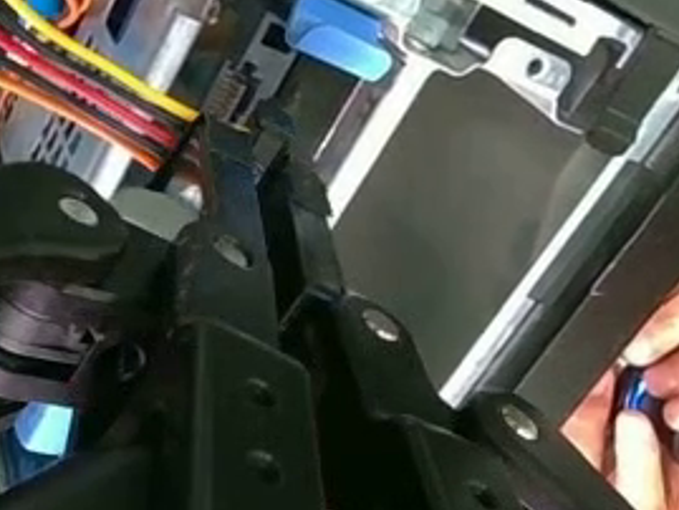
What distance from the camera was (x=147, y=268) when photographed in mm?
120

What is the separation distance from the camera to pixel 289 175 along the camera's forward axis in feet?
0.51

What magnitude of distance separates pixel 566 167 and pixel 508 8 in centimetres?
5.5

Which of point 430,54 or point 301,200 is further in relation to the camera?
point 430,54

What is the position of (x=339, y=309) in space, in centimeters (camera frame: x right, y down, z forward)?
(0.0, 0.7, 13.3)

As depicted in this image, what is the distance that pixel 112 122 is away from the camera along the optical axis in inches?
6.20

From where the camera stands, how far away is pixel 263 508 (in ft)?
0.26

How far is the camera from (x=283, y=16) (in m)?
0.16

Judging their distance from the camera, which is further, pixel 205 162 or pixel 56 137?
pixel 56 137

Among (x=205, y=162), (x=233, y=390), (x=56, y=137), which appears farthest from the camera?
(x=56, y=137)

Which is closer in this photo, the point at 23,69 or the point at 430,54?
the point at 23,69

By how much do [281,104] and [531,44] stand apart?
0.144ft

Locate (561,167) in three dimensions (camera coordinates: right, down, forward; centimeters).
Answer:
(4.3, -1.8, 20.9)

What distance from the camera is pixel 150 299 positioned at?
0.12 meters

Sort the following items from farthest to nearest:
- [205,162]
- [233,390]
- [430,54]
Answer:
[430,54]
[205,162]
[233,390]

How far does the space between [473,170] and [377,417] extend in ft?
0.44

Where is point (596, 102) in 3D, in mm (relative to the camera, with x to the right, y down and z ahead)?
(43, -26, 180)

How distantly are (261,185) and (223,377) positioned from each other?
66 mm

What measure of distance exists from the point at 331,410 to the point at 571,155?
10.6 cm

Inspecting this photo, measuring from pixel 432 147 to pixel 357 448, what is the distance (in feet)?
0.50

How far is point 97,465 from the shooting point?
86 mm

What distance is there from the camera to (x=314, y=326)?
131mm

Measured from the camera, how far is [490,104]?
0.24 m
